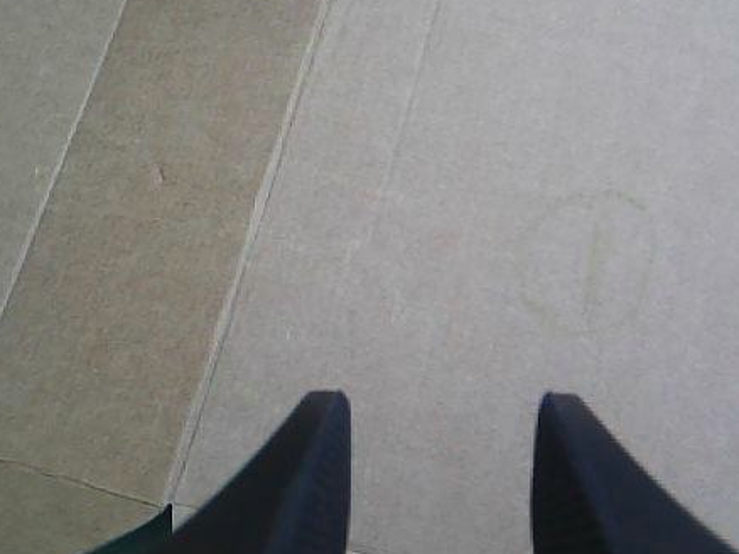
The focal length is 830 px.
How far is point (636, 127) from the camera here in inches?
11.77

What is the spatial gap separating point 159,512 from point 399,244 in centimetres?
12.3

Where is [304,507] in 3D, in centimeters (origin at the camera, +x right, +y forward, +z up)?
(-0.7, 9.0, -2.4)

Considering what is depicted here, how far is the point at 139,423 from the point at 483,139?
0.529 feet

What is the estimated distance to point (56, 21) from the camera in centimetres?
36.4

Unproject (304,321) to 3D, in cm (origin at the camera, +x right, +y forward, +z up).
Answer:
(-2.3, 30.4, -1.6)

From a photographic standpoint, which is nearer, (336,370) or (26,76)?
(336,370)

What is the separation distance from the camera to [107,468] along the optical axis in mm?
304

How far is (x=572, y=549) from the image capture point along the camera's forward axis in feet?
0.312

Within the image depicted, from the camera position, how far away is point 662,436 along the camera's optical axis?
0.269 meters

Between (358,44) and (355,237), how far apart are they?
8.2 cm

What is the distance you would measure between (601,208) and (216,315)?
0.476ft

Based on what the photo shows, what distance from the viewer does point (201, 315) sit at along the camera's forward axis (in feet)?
1.027

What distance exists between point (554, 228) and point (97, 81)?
19.7 cm

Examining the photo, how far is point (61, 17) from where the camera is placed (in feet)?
1.196

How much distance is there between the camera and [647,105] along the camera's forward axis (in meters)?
0.301

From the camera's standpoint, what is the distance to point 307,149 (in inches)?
12.74

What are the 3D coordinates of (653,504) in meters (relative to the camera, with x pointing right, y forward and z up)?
(0.030, 0.088, -0.024)

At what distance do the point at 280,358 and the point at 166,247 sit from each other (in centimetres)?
6.4

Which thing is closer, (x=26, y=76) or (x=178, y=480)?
(x=178, y=480)
